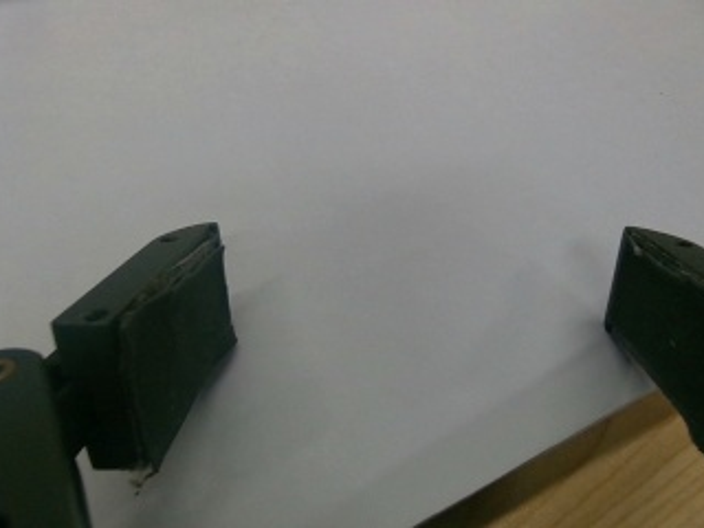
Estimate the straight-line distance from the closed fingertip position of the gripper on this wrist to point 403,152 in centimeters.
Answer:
3.8

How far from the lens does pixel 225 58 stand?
0.154 metres

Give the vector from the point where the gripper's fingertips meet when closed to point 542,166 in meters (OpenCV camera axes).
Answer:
(0.030, -0.032, 0.008)

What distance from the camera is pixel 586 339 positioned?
9.8cm

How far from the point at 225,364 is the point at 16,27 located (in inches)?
6.10

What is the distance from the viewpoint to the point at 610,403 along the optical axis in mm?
91

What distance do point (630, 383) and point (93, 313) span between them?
9.5cm

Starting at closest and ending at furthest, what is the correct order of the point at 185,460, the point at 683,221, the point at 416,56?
the point at 185,460
the point at 683,221
the point at 416,56

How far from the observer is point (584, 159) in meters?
0.120

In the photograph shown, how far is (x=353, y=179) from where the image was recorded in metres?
0.118

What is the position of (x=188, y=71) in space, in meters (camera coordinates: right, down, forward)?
(-0.050, -0.059, 0.150)

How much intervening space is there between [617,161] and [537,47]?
5.9 cm

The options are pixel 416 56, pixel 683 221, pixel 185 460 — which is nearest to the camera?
pixel 185 460

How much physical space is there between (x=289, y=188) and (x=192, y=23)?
92 mm

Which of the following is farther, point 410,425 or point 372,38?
point 372,38

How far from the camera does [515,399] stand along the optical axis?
91 millimetres

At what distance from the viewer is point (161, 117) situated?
135 mm

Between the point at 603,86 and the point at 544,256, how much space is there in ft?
0.246

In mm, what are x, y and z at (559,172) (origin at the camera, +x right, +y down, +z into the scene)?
(53, -23, 117)

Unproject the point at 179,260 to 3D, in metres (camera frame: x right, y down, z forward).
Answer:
(-0.027, -0.001, 0.077)

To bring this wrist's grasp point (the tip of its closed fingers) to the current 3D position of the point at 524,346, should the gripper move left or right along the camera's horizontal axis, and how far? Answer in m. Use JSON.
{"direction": "right", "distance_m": 0.018}

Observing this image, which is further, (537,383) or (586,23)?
(586,23)

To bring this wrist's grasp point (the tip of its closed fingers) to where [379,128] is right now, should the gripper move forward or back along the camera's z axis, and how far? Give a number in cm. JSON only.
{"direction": "forward", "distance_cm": 1.9}

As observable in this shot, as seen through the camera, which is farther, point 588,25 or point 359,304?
point 588,25

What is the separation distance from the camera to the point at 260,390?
0.290 feet

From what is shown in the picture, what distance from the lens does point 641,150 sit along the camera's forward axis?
12.3 centimetres
